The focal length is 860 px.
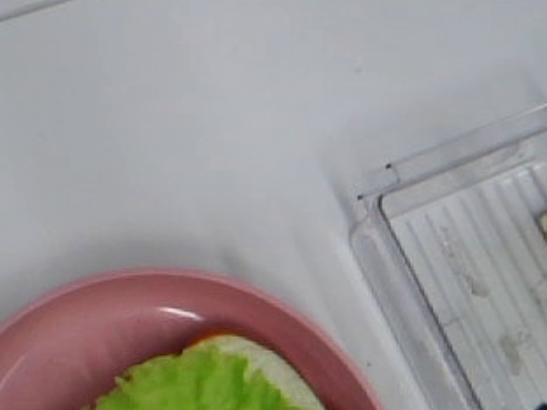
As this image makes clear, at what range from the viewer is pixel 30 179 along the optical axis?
39.3cm

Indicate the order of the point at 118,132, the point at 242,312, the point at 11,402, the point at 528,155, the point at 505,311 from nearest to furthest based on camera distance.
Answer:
the point at 11,402 → the point at 242,312 → the point at 118,132 → the point at 505,311 → the point at 528,155

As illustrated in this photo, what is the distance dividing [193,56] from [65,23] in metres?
0.065

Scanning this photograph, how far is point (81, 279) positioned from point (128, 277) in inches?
0.79

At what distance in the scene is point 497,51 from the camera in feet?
1.594

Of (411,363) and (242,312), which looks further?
(411,363)

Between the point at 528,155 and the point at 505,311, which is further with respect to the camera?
the point at 528,155

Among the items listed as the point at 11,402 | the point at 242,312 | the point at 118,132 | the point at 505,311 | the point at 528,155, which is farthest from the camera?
the point at 528,155

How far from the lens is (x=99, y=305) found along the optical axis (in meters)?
0.369

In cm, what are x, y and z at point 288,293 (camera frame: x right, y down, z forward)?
(0.7, 4.2, 41.3)

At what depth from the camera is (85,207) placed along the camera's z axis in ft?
1.302

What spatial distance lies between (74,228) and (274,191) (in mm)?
99

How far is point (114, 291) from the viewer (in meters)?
0.367

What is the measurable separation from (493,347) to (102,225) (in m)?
0.198

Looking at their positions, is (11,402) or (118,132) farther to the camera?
(118,132)

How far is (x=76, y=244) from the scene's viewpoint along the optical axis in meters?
0.391

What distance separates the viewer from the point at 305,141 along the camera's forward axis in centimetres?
43.8

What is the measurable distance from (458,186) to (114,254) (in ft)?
0.589

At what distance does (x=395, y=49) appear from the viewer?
46.9 centimetres

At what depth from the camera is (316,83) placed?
450 millimetres

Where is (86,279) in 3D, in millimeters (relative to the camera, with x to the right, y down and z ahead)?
(-78, 31, 356)

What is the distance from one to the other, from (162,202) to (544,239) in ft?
0.642

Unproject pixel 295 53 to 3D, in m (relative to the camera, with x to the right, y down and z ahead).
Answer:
(0.011, -0.078, 0.451)
